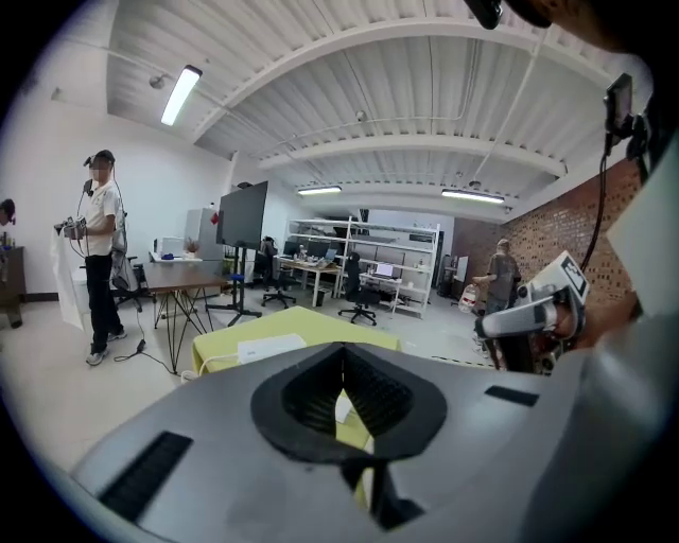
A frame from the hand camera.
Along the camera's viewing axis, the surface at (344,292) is 409.1 cm out.
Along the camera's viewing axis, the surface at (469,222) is 534.7 cm out.
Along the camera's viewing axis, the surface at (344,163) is 297.8 cm out.
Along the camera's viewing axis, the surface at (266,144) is 239.7 cm out.
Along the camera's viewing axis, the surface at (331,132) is 202.0 cm out.
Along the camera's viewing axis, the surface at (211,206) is 217.5 cm out.
